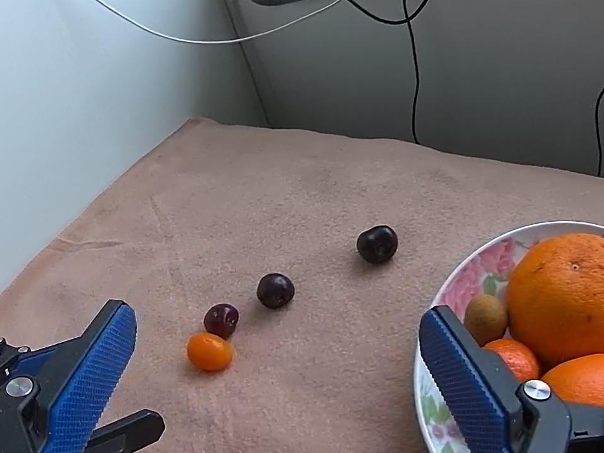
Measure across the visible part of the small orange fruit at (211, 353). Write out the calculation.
Real size ≈ 3.0 cm
Opposite edges: (186, 345), (232, 360)
Size in pixels = √((232 − 186)² + (360 − 345)²) = 48 px
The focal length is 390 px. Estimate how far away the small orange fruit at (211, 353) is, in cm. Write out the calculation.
Distance = focal length × real size ÷ size in pixels = 390 × 3.0 ÷ 48 = 24.4 cm
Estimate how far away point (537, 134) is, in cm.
37.7
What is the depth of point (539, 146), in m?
0.384
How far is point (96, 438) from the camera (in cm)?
12.9
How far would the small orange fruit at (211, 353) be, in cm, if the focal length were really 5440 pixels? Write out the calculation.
Distance = focal length × real size ÷ size in pixels = 5440 × 3.0 ÷ 48 = 340.0 cm
